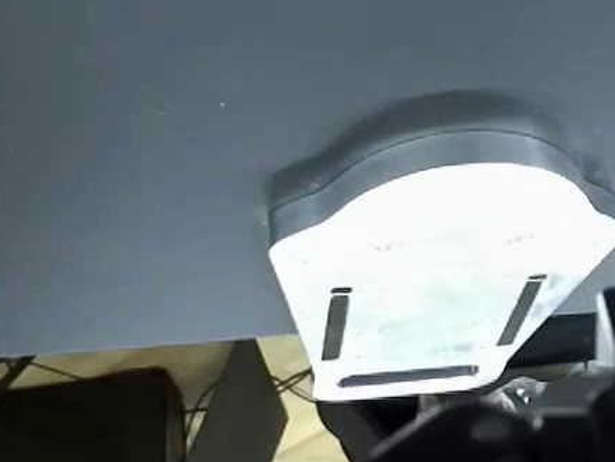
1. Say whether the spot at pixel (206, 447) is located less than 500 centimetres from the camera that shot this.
yes
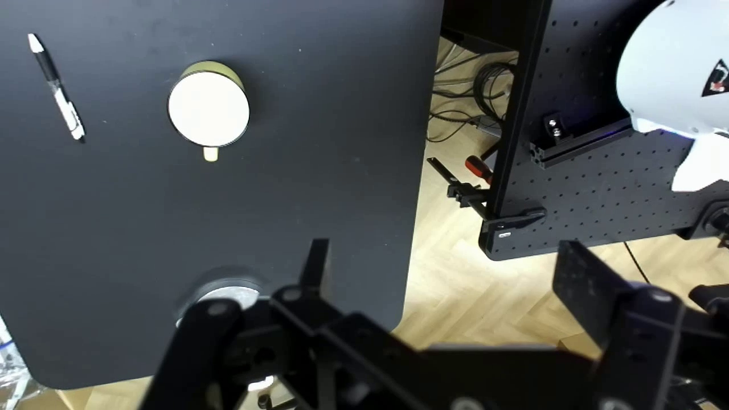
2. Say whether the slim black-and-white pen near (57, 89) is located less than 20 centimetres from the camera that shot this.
no
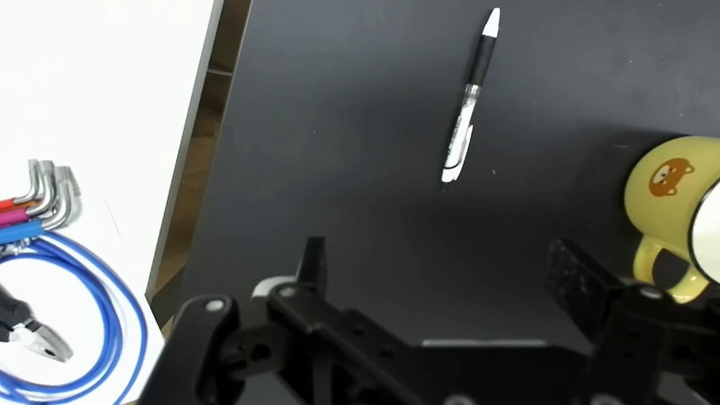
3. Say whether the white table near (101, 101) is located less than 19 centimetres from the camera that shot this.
no
